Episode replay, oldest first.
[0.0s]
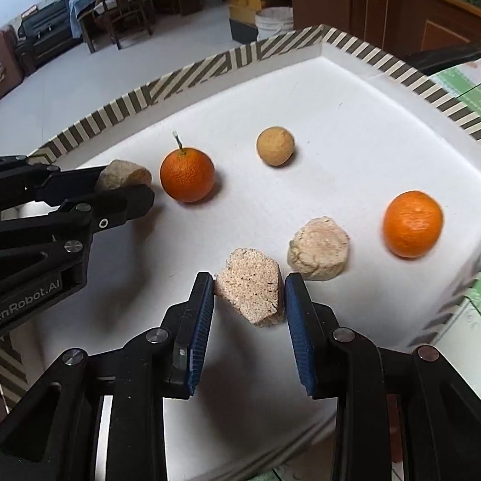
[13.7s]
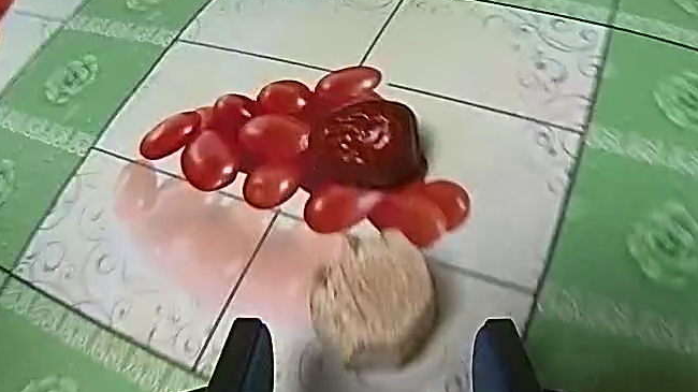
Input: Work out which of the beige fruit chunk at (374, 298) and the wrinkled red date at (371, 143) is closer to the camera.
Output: beige fruit chunk
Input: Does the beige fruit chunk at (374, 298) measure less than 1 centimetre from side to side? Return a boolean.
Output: false
